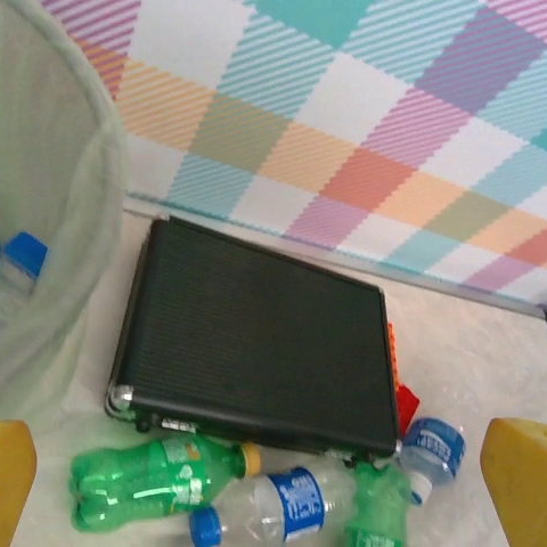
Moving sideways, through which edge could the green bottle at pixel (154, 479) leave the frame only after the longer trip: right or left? right
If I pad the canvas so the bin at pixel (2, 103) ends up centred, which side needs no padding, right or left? right
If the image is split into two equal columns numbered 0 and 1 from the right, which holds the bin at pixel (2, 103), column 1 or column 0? column 1
